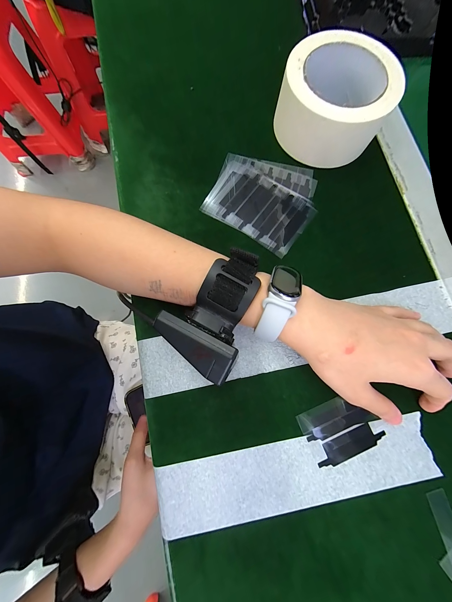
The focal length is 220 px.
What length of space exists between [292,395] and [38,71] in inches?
59.40

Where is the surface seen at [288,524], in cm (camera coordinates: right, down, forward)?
(5.0, 17.8, 17.2)

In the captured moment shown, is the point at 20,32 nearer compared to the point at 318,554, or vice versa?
the point at 318,554

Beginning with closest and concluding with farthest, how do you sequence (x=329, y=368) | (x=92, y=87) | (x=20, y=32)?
(x=329, y=368) → (x=20, y=32) → (x=92, y=87)

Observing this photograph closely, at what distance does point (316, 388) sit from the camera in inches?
7.62

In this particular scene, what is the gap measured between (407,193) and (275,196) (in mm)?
149

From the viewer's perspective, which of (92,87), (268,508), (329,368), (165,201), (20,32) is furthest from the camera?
(92,87)

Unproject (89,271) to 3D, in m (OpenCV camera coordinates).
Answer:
(-0.113, -0.024, 0.178)

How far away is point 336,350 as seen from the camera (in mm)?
145

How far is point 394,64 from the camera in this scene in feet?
0.68

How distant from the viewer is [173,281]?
160mm

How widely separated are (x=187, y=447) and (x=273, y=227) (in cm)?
22.1

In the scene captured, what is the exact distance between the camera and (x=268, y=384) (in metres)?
0.19

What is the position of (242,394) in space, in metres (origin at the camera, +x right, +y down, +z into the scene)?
(0.015, 0.083, 0.192)

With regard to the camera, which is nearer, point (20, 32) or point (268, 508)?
point (268, 508)

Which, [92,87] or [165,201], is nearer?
[165,201]

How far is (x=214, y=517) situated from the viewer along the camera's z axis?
0.17 metres

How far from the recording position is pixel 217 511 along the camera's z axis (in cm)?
17.3

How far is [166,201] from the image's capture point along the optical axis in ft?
0.77

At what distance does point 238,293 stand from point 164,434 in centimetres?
13.8

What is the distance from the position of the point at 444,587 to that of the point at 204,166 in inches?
17.01

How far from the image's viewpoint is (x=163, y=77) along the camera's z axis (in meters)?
0.27

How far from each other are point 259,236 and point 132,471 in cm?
31.0
